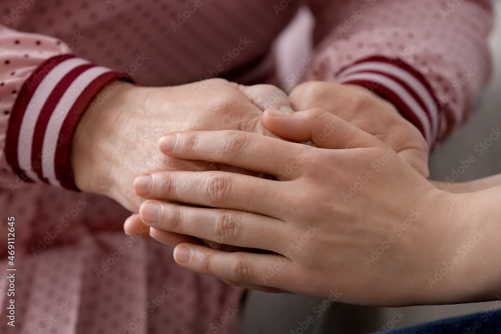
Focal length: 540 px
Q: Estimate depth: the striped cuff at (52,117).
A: 29.3 cm
